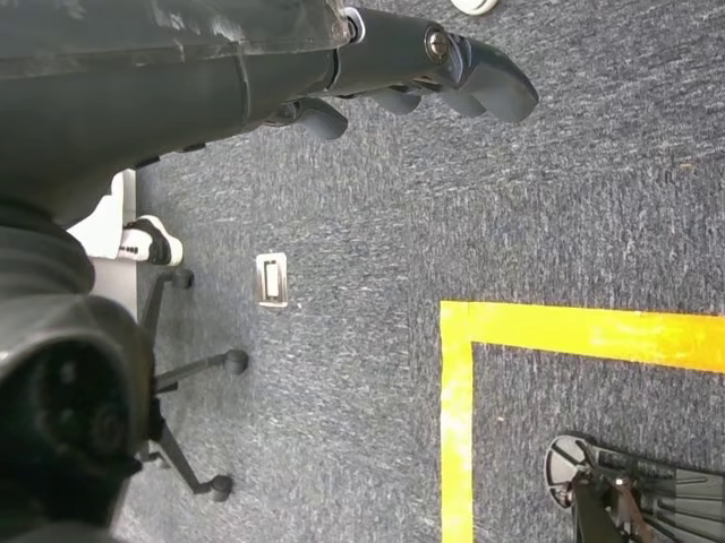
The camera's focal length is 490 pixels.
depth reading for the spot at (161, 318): 138.3 centimeters
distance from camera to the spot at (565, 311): 54.0 centimeters
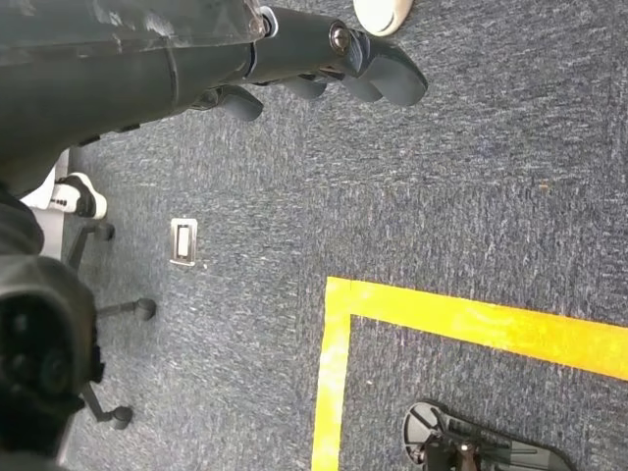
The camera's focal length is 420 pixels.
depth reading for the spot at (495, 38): 52.3 centimeters
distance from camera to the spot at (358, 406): 64.6 centimeters
